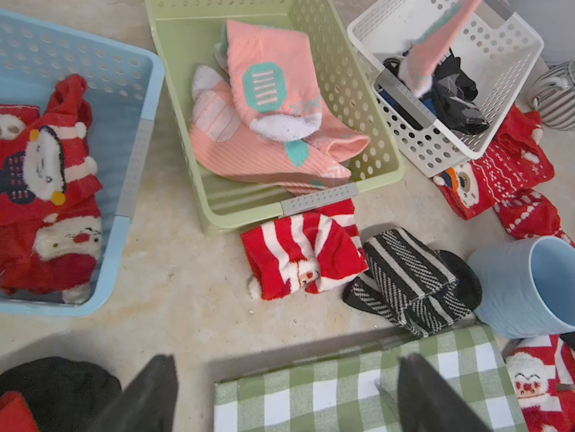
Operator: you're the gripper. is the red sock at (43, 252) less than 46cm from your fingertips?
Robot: yes
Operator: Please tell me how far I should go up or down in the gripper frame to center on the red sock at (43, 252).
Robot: 9.3cm down
